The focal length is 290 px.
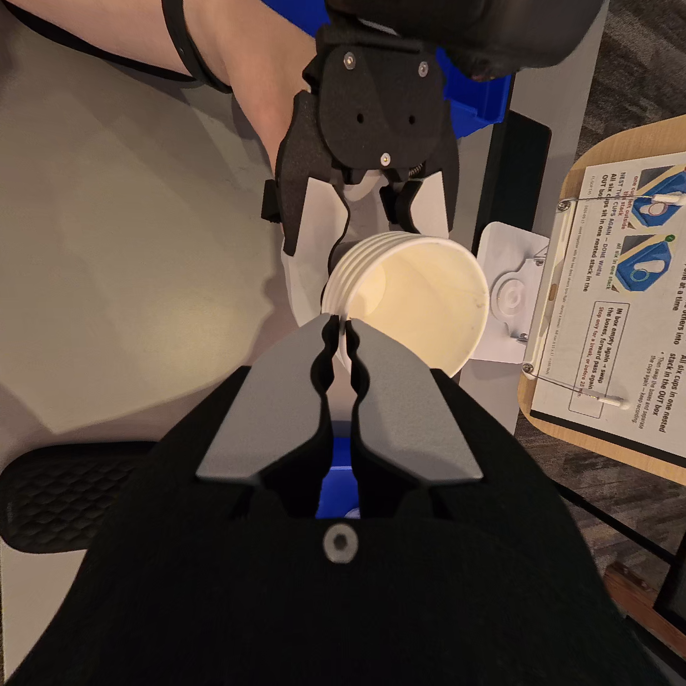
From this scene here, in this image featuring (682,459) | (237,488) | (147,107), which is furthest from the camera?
(147,107)

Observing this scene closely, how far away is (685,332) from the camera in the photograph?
269 mm

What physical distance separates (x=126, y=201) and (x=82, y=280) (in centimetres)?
9.8

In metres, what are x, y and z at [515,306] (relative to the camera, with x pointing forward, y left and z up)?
(0.497, -0.298, 0.063)

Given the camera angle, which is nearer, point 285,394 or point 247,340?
point 285,394

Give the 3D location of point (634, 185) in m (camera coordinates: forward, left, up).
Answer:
(0.294, -0.297, 0.160)

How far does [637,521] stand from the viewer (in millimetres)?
2186

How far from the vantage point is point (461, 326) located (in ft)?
0.58

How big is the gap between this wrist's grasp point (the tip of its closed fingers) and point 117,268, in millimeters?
315

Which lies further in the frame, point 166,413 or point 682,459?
point 166,413

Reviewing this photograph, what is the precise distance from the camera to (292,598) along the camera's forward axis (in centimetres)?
4.2

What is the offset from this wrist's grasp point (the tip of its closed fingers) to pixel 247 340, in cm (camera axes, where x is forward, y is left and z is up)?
(23.4, 12.4, -0.6)

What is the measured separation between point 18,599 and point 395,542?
56.1 centimetres

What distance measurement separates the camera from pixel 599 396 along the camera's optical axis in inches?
12.39

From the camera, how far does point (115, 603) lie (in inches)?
1.64

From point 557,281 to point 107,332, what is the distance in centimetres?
52.6

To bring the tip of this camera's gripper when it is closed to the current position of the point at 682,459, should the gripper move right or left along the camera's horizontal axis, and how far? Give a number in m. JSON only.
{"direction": "right", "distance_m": 0.319}

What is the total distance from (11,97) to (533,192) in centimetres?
66.6

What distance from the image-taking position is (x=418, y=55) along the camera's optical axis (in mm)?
139

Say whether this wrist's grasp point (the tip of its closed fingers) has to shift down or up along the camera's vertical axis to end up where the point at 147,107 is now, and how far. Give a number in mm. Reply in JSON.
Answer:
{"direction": "up", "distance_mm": 239}

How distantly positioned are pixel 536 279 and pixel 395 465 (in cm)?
56.4

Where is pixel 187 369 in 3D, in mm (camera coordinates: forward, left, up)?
(360, 194, -33)

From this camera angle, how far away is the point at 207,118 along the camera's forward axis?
0.32 metres

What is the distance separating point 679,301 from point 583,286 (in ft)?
0.24

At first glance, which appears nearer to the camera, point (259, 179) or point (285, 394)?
point (285, 394)

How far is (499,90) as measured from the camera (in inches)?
12.91

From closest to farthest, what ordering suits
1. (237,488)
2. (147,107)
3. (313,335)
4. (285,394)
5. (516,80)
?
(237,488)
(285,394)
(313,335)
(147,107)
(516,80)
